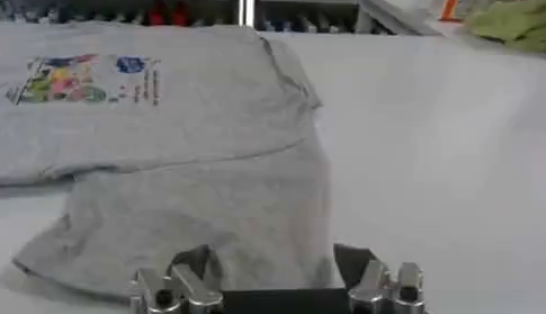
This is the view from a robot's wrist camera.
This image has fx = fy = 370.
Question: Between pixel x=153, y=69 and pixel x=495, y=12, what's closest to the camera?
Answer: pixel x=153, y=69

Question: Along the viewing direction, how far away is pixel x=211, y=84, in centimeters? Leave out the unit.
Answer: 38.3

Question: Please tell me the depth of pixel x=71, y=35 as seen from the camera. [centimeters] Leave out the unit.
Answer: 45.7

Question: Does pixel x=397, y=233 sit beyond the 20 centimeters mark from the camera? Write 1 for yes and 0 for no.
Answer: 1

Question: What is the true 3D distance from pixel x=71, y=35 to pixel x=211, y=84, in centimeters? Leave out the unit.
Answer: 21.1

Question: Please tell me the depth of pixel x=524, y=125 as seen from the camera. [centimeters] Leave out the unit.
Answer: 36.7

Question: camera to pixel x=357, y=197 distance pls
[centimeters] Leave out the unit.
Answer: 26.3

